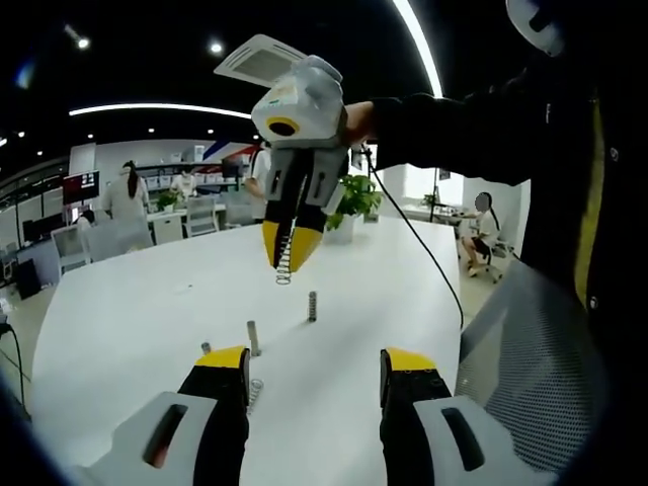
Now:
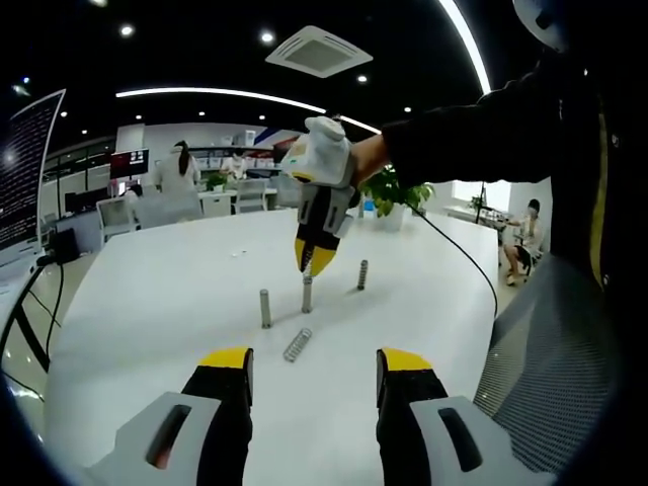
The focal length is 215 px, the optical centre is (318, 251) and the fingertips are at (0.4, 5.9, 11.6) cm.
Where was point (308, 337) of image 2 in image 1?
[260, 387]
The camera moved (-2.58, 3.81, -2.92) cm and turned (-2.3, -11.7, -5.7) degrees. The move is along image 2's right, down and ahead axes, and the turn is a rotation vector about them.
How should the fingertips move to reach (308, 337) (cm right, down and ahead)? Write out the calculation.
In image 1: (260, 387)
Lens distortion: too large to triangulate
Depth ≈ 26.7 cm
Right of the camera ≈ -1.4 cm
Down from the camera ≈ 11.3 cm
From the fingertips = (right, down, depth) - fingertips = (-1.4, 11.3, 26.7) - (0.4, 5.9, 11.6) = (-1.8, 5.4, 15.1) cm
Between the fingers? no
